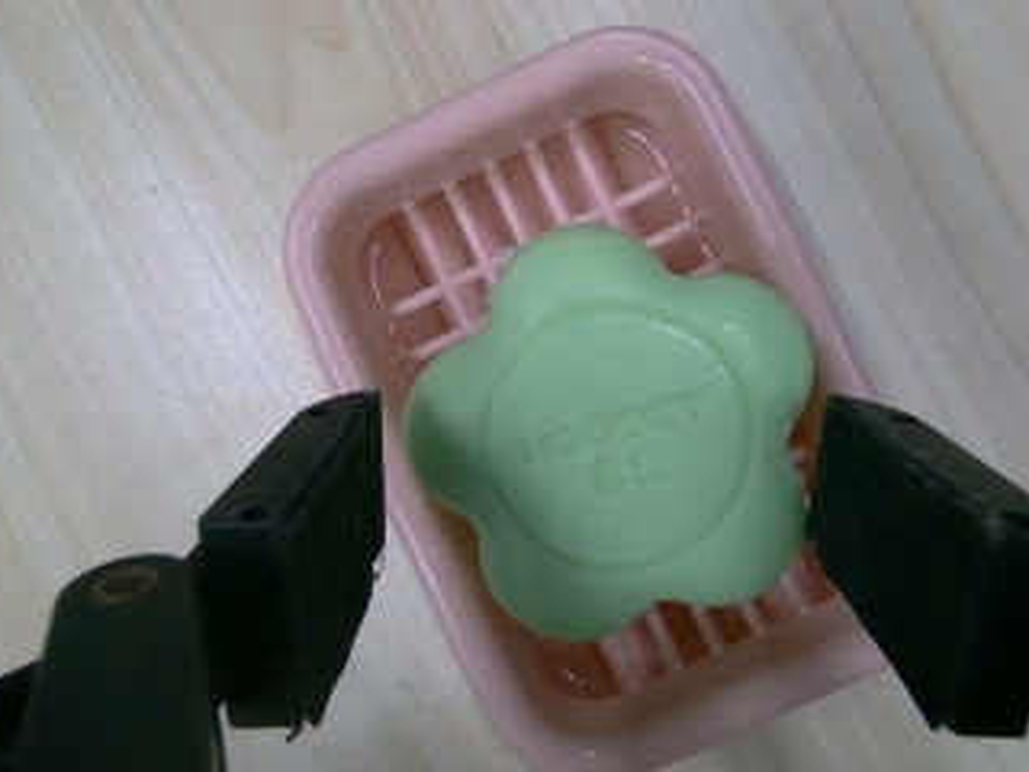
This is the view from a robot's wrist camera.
**Question:** Does the flower-shaped green soap span less than 13 cm in width? (yes/no)
**Answer:** yes

**Question:** Regarding the picture, is the flower-shaped green soap down or up from the pink soap dish seen at (599, 136)?
**Answer:** down

